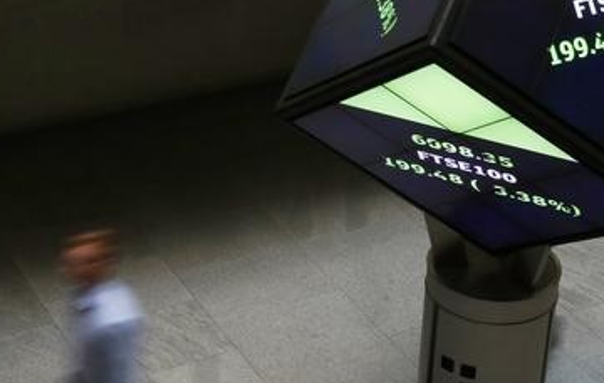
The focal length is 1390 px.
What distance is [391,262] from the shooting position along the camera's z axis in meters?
9.55

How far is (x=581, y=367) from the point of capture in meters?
8.62

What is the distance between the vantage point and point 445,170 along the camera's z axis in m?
5.90

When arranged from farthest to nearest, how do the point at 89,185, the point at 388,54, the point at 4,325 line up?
the point at 89,185, the point at 4,325, the point at 388,54

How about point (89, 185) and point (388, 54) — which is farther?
point (89, 185)

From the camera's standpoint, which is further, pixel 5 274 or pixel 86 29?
pixel 86 29

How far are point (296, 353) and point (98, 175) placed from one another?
8.65 feet

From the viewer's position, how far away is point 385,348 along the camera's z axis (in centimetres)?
869

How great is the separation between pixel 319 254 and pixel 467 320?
3152 mm

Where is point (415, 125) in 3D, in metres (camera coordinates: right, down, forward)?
(0.46, -0.27, 5.66)

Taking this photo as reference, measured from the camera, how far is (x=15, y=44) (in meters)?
10.6

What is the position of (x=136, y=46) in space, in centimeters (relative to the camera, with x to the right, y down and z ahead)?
(-134, -118, 1121)

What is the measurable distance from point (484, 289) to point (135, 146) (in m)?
4.90

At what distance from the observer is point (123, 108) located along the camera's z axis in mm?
11401

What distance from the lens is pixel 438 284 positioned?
261 inches

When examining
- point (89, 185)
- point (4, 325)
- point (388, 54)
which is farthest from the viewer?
point (89, 185)

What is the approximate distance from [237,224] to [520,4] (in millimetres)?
4833

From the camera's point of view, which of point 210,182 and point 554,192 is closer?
point 554,192

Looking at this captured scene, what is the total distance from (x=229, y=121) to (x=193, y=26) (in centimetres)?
86

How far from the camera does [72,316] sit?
264 inches

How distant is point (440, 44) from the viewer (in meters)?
5.02

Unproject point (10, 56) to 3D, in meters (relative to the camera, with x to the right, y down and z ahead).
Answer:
(-2.25, -1.04, 10.64)

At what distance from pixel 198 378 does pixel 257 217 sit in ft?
6.37
